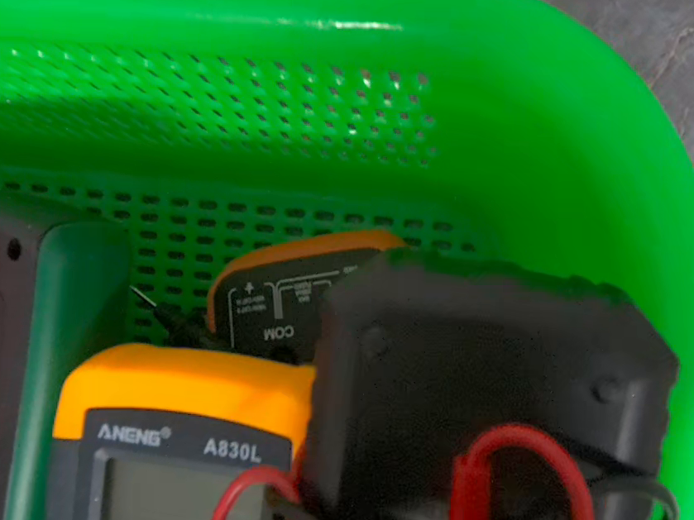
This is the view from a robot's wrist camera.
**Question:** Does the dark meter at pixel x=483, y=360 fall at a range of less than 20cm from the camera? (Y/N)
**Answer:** Y.

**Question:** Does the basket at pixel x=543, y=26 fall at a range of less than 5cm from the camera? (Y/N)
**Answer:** N.

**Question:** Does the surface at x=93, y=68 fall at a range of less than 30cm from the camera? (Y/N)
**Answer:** Y.

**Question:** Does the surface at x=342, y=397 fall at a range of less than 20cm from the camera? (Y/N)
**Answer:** Y.

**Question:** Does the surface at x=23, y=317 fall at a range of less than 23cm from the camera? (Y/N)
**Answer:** Y.

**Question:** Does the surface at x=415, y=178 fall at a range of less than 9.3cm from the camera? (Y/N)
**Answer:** N.

